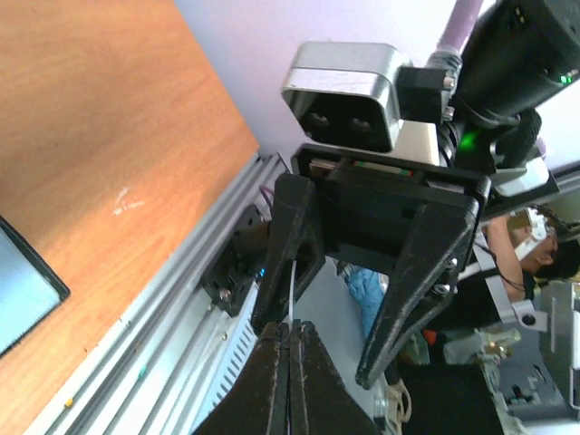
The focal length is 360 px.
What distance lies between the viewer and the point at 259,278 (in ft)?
1.69

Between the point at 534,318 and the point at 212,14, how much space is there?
0.83 meters

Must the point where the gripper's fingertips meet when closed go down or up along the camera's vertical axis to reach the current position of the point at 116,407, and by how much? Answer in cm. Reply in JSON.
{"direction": "down", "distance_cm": 12.5}

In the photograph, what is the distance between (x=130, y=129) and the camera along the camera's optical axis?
0.41m

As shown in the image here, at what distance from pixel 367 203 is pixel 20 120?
307 mm

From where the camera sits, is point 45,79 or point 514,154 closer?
point 514,154

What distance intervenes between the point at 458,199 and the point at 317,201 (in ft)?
0.23

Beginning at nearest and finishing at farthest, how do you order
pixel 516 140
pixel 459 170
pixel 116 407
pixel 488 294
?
pixel 459 170 < pixel 516 140 < pixel 116 407 < pixel 488 294

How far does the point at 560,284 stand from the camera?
1.887 feet

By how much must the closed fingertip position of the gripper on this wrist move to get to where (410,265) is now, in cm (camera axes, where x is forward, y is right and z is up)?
(4.9, 4.9, 1.3)

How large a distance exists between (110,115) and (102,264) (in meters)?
0.17

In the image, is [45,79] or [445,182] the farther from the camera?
[45,79]

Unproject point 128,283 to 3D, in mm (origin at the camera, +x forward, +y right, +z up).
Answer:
(340, -153, -66)

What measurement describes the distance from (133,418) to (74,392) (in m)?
0.06

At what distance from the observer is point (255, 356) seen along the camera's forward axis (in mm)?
73

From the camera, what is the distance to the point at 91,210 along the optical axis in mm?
332

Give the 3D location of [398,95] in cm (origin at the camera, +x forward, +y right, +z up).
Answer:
(13.1, 4.1, 4.4)

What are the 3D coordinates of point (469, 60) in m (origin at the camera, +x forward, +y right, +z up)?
(0.188, 0.098, 0.082)

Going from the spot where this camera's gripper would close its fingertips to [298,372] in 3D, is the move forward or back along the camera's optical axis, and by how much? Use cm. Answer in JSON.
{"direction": "back", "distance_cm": 2.7}

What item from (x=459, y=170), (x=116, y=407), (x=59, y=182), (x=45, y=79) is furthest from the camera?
(x=45, y=79)

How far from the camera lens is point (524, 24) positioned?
0.535 feet

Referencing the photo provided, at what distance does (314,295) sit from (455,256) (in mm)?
542

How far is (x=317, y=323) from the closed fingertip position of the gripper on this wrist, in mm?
577

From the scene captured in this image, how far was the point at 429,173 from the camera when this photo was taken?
0.17m

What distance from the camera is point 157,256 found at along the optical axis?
38.3 cm

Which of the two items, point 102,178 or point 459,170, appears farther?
point 102,178

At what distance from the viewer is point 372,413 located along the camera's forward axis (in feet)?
2.35
